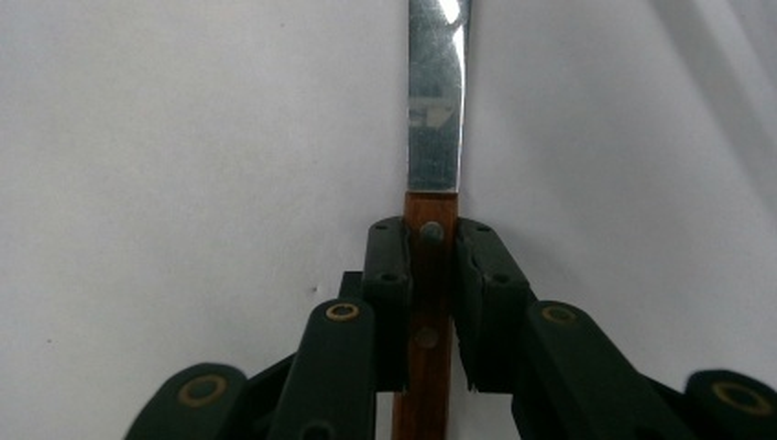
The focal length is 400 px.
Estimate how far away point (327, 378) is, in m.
0.054
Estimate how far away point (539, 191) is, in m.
0.103
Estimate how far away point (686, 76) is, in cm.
9.7
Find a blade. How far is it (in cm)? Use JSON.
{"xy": [427, 59], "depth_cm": 8.2}
